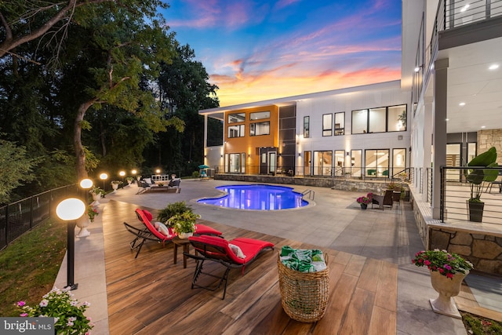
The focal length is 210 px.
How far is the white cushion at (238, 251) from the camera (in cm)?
353.1
